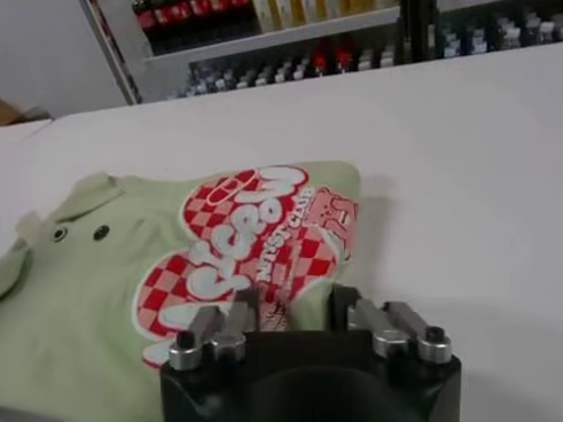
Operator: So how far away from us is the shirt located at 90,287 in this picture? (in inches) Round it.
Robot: 11 inches
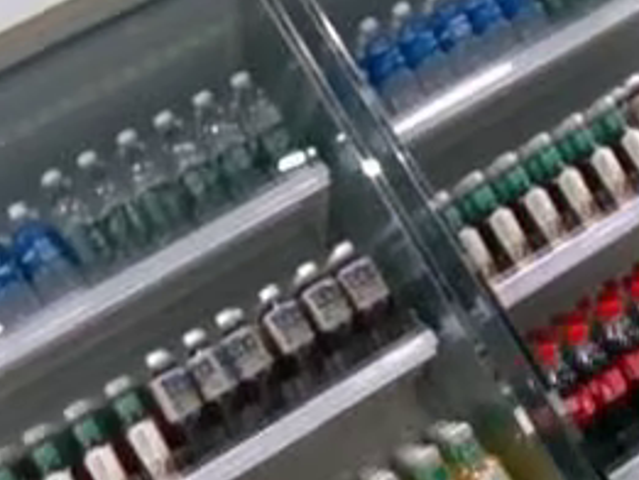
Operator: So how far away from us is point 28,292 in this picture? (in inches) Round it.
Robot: 55 inches
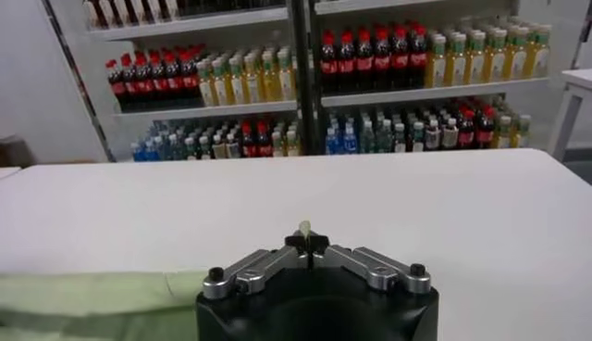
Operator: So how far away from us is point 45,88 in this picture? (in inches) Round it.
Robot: 84 inches
